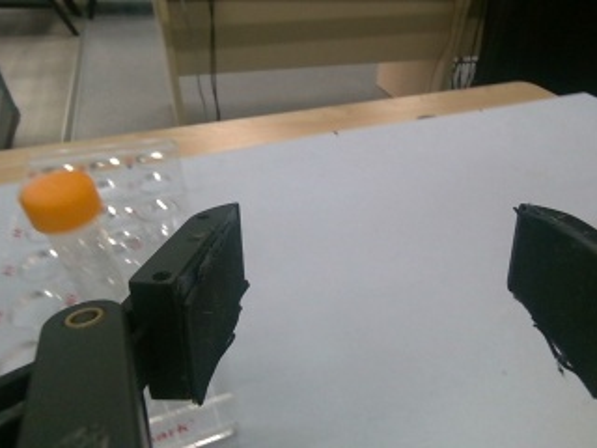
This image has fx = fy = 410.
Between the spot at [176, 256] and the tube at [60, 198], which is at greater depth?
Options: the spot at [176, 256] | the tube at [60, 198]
the tube at [60, 198]
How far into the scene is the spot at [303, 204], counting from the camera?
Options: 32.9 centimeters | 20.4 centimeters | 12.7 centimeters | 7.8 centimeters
32.9 centimeters
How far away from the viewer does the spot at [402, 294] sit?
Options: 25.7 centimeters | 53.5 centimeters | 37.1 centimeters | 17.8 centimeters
25.7 centimeters
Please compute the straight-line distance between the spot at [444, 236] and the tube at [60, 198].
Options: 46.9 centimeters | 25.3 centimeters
25.3 centimeters
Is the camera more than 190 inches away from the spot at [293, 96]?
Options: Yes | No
No
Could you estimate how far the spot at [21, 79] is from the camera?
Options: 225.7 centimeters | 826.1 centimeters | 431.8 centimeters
225.7 centimeters
